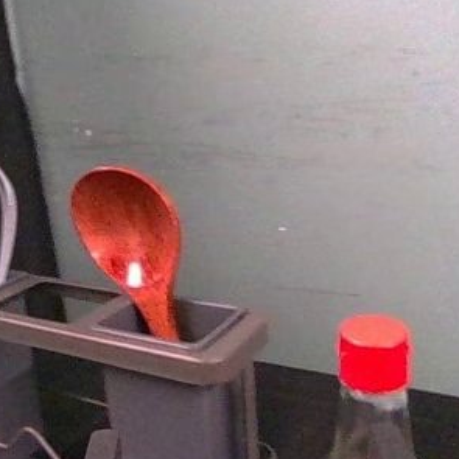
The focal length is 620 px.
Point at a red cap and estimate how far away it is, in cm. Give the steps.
Pixel: (375, 343)
Opposite edges: (375, 315), (375, 392)
Size in the image = 392 - 315 = 77 px
Actual size ~ 3.3 cm
Distance = focal length * actual size / size in the image = 620 * 3.3 / 77 = 26.6 cm
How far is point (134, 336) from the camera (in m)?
0.287
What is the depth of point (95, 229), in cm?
32.8
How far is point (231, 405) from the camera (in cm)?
29.5
